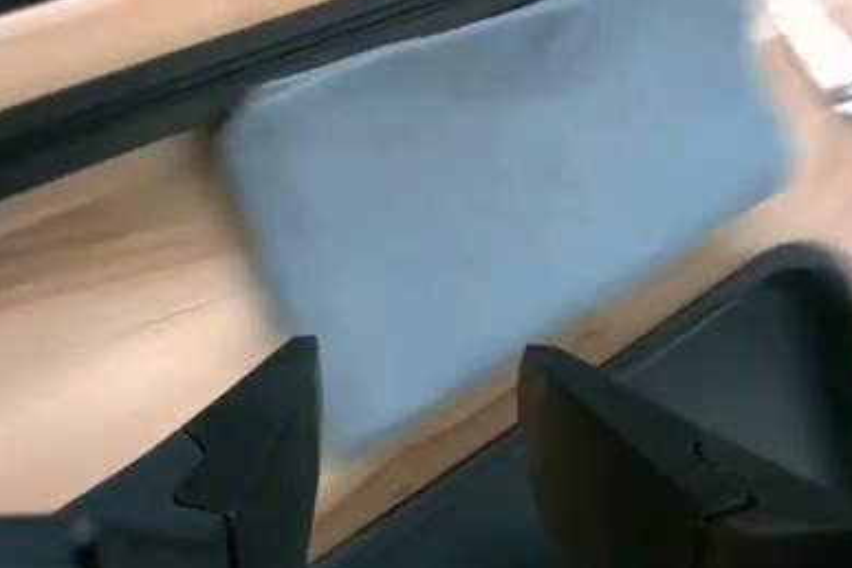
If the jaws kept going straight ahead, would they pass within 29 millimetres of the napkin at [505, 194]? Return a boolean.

false

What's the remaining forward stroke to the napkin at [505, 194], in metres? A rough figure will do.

Roughly 0.14 metres ahead of the tips.

